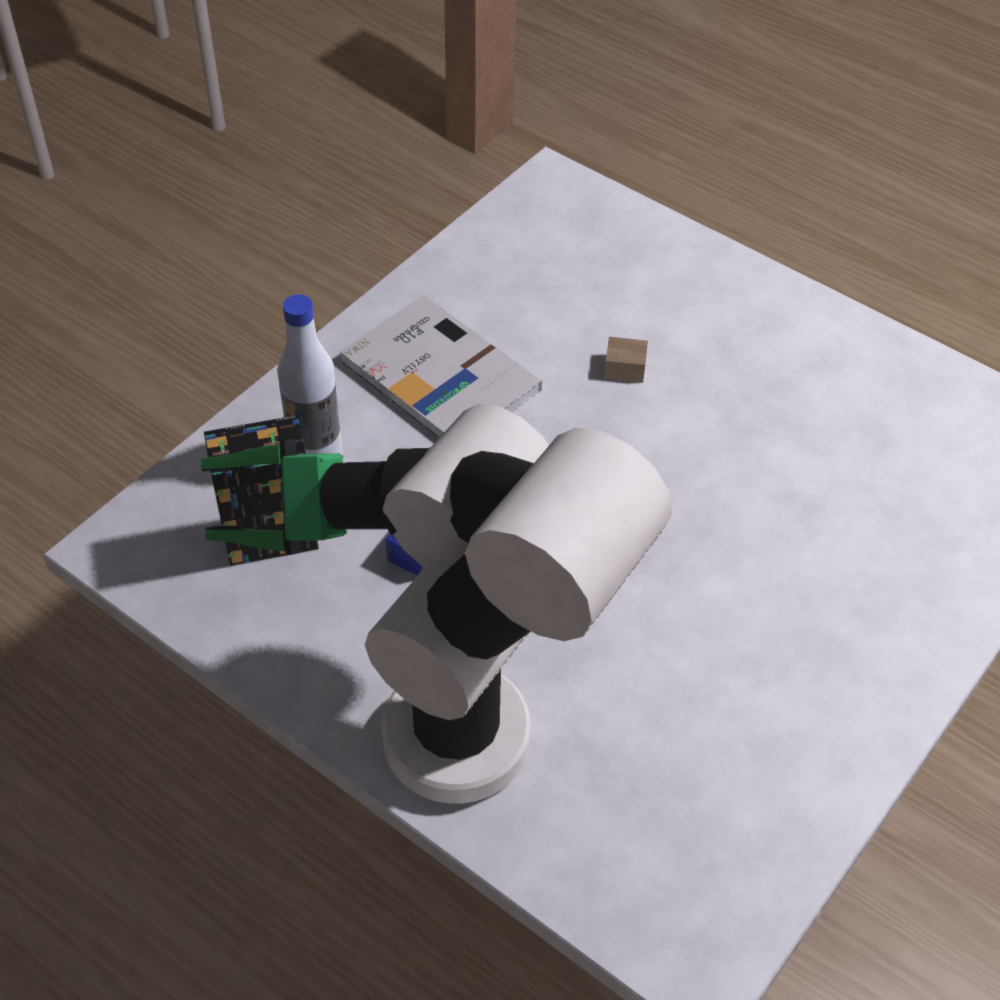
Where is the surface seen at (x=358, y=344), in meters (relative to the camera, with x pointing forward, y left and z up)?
(1.811, 0.169, 0.185)

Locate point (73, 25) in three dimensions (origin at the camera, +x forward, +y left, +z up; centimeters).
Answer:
(354.2, 99.3, 110.5)

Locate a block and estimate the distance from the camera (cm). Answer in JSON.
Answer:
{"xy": [626, 359], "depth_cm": 178.3}

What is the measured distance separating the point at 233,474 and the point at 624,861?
0.534 meters

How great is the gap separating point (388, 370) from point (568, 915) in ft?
2.274

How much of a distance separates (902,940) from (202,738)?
42.59 inches

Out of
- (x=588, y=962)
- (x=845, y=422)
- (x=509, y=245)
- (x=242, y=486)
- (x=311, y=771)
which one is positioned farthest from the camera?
(x=311, y=771)

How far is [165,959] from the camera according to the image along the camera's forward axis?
2131mm

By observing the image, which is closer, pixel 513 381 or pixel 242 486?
pixel 242 486

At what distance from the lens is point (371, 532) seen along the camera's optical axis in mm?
1655

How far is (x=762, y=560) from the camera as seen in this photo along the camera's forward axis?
5.373ft

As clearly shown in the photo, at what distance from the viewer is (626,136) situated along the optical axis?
3309 millimetres

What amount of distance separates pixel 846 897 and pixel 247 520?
1135 mm

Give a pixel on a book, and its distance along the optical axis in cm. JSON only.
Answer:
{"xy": [437, 366], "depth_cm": 179.0}

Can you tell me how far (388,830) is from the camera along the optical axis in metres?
2.260

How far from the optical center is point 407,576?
1.618m

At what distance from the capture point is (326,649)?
1.558 metres

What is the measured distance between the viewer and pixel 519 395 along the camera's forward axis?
176.2cm
